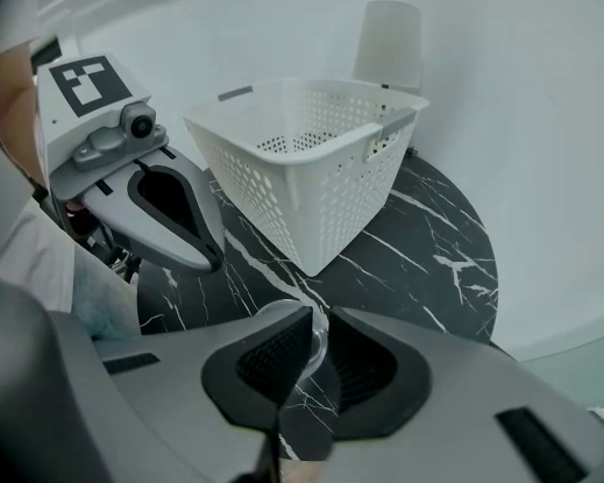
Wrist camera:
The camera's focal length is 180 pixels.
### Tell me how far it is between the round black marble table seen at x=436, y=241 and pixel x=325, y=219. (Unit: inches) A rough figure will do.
10

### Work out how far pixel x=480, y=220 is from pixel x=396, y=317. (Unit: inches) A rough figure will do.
12

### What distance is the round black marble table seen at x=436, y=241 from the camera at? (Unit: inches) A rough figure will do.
11

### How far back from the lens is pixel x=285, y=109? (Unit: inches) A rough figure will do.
15

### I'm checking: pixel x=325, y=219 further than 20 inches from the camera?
No

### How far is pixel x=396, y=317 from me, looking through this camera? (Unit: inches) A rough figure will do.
9

